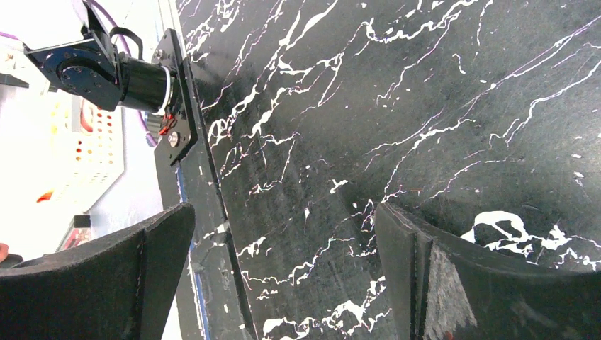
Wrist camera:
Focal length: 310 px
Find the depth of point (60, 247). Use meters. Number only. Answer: 0.772
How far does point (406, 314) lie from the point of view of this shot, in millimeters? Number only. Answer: 108
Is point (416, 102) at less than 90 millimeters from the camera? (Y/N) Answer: N
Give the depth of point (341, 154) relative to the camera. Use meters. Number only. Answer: 0.212
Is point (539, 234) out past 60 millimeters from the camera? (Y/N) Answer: Y
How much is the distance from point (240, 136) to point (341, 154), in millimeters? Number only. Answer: 123
